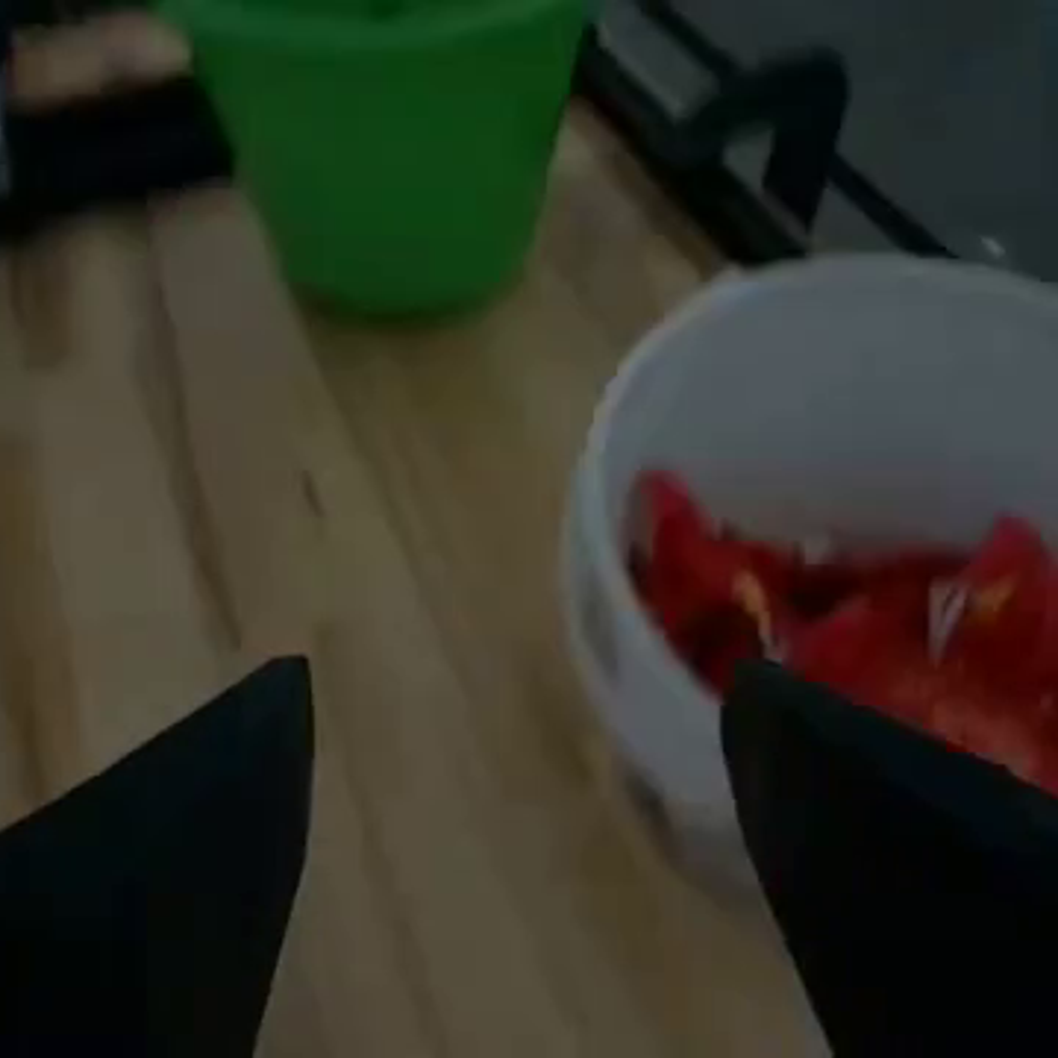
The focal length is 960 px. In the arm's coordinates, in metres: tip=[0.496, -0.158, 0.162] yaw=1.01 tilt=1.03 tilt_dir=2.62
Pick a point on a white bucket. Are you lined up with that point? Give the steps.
White bucket: pixel (883, 398)
Going straight down, the gripper lands at: (525, 1018)
Offset right in the picture ≈ 0.095 m
Offset up in the picture ≈ 0.121 m
Picture right, in the arm's axes = (cos(yaw), sin(yaw)) = (cos(1.01), sin(1.01)) = (0.532, 0.847)
Picture up, in the arm's axes = (-sin(yaw), cos(yaw)) = (-0.847, 0.532)
Move = offset right × picture right + offset up × picture up = 0.095 × (0.532, 0.847) + 0.121 × (-0.847, 0.532) = (-0.052, 0.145) m
Goal = tip + move = (0.496, -0.158) + (-0.052, 0.145) = (0.444, -0.013) m
Distance to move = √((-0.052)² + 0.145²) = 0.154 m
Lined up (within 0.02 m)? 0.154 ≥ 0.02, so no
